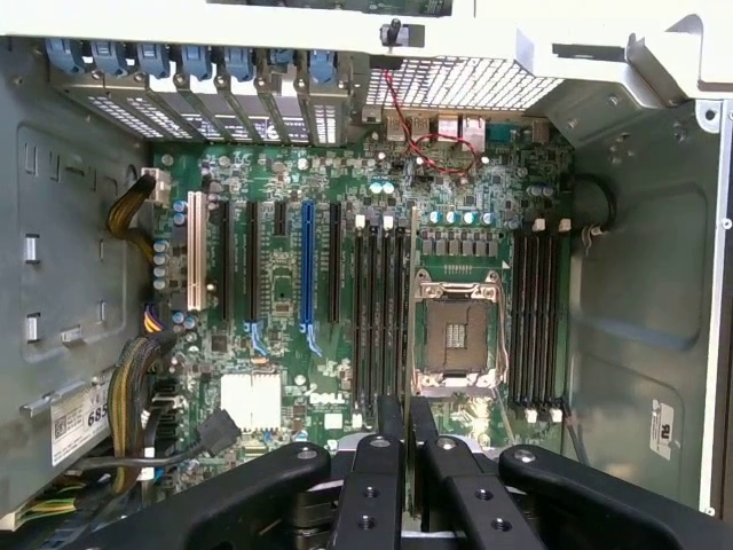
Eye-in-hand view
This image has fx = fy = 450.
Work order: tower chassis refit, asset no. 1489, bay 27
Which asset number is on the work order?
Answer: Asset no. 1489
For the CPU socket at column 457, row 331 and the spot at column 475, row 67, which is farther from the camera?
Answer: the CPU socket at column 457, row 331
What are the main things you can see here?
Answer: Circuit board, metal case, slots, cables, heatsink, black gripper
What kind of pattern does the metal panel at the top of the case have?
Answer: It is perforated with a grid of many small holes.
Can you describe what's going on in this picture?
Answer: The view looks down into an open metal computer case with a green circuit board inside. Black gripper fingers reach in from the bottom edge, and bundles of cables run along the left side.
